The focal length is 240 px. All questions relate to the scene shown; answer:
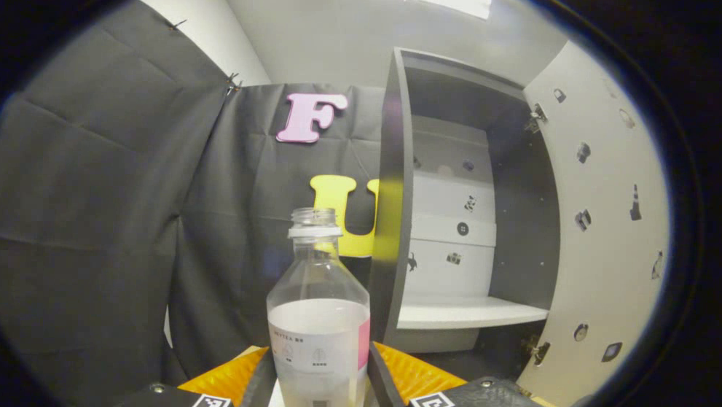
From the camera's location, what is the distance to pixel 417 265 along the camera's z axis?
0.622 metres

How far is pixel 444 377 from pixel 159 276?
90.8 cm

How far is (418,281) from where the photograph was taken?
609mm

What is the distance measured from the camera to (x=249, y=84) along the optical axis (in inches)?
78.63

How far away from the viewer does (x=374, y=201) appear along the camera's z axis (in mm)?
862

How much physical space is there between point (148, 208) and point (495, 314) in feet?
3.516

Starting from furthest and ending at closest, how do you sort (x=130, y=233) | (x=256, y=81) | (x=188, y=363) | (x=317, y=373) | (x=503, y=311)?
1. (x=256, y=81)
2. (x=188, y=363)
3. (x=130, y=233)
4. (x=503, y=311)
5. (x=317, y=373)

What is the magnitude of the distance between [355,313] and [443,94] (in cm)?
69.5

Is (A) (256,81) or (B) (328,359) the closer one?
(B) (328,359)

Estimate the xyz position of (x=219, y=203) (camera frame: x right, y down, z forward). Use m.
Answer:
(-0.541, -0.012, 0.783)

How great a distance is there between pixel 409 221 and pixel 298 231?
23.6 centimetres

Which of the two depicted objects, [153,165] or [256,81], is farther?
[256,81]

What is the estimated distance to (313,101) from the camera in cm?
108.0

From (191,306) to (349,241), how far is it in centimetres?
67.2

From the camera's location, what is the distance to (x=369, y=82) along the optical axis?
101.68 inches

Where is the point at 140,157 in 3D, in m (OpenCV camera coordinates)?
(-0.760, -0.226, 0.534)

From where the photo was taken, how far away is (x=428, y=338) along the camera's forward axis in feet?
1.762

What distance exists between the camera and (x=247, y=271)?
71.2cm

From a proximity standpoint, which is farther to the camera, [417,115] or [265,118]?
[265,118]

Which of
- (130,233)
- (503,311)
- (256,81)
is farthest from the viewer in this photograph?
(256,81)

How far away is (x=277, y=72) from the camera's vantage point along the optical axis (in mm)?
2501

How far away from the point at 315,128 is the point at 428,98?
1.828 feet

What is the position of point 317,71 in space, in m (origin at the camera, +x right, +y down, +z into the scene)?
(-0.451, -1.920, 2.471)
